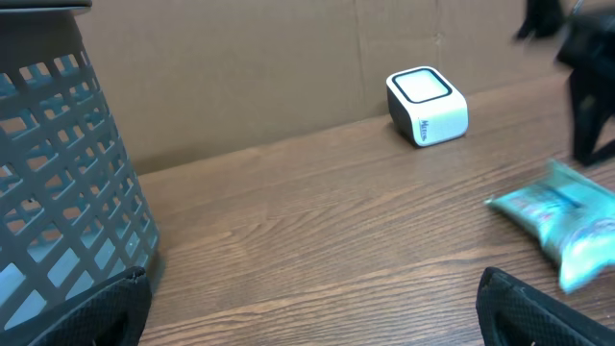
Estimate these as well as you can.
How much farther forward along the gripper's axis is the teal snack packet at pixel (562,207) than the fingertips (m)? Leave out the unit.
0.167
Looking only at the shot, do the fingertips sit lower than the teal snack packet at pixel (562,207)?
yes
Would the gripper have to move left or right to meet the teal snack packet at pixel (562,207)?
right
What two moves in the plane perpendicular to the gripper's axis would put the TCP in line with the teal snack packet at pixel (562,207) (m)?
right: 0.230, then down: 0.077
